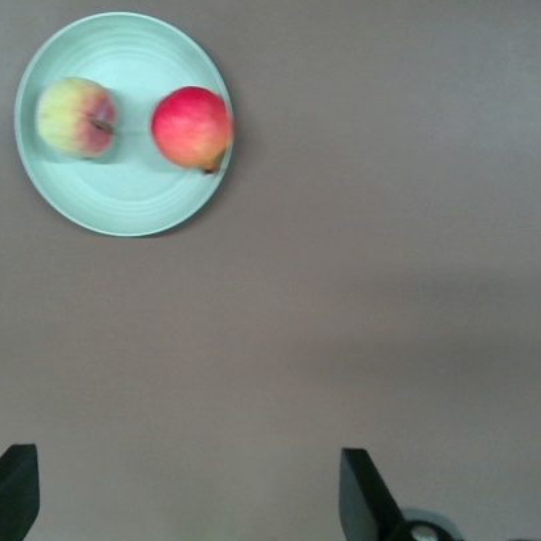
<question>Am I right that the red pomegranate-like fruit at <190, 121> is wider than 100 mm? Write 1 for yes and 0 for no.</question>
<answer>0</answer>
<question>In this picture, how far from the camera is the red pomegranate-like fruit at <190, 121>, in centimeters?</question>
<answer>48.7 cm.</answer>
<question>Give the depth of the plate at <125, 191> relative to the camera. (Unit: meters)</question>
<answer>0.574 m.</answer>
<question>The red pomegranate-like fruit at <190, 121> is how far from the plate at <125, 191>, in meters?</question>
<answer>0.129 m.</answer>
